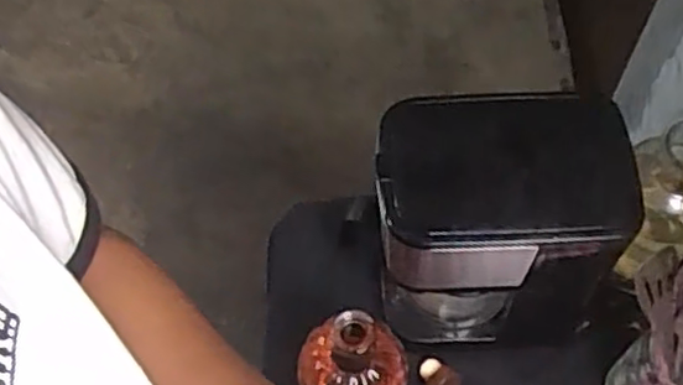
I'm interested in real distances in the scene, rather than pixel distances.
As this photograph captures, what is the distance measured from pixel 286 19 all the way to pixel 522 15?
589mm

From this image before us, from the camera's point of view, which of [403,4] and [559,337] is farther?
[403,4]

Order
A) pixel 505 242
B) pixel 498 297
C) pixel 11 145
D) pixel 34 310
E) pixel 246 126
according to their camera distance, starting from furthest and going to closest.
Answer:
1. pixel 246 126
2. pixel 498 297
3. pixel 505 242
4. pixel 11 145
5. pixel 34 310

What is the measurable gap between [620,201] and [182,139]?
133.0 cm

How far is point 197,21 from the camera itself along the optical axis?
1968mm

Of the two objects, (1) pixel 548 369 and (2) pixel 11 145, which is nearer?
(2) pixel 11 145

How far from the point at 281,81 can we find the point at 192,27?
270 mm

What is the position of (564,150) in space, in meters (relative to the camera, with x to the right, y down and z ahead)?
(0.174, -0.033, 0.610)

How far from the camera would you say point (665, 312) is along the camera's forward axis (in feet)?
2.142

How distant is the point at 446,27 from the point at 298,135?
44.9 cm

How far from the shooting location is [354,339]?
23.98 inches

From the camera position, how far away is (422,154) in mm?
621

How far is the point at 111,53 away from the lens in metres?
1.872

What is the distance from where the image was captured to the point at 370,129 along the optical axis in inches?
70.13

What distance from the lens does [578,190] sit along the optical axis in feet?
1.931

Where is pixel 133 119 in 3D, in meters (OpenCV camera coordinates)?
(-0.471, -0.165, 1.804)

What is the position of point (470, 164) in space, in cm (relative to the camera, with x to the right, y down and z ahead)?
(10.1, -2.2, 61.5)

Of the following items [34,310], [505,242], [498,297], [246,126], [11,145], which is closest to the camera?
[34,310]

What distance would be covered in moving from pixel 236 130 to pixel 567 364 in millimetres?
1145

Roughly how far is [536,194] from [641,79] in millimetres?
602

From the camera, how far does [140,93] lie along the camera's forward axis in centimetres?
184.3

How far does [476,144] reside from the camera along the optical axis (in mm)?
623
